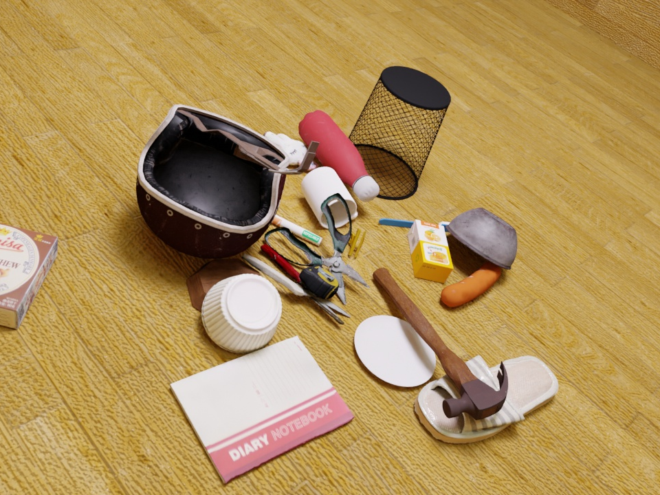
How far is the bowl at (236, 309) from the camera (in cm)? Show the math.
Edge pixels: (201, 313), (281, 313)
Real size across the line of sight ≈ 11.4 cm
Size in pixels = 281 - 201 = 80 px
Focal length ≈ 630 px
Depth = focal length * real size / size in pixels = 630 * 11.4 / 80 = 89.8 cm
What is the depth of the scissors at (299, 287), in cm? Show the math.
Edge pixels: (248, 254), (344, 316)
Real size across the line of sight ≈ 18.4 cm
Size in pixels = sqrt((344 - 248)^2 + (316 - 254)^2) = 114 px
Depth = focal length * real size / size in pixels = 630 * 18.4 / 114 = 101.7 cm
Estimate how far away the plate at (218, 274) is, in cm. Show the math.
Edge pixels: (191, 305), (251, 267)
Real size across the line of sight ≈ 10.8 cm
Size in pixels = sqrt((251 - 191)^2 + (305 - 267)^2) = 71 px
Depth = focal length * real size / size in pixels = 630 * 10.8 / 71 = 95.8 cm
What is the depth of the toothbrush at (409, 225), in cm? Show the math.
Edge pixels: (378, 221), (447, 226)
Real size across the line of sight ≈ 13.6 cm
Size in pixels = sqrt((447 - 378)^2 + (226 - 221)^2) = 69 px
Depth = focal length * real size / size in pixels = 630 * 13.6 / 69 = 124.2 cm
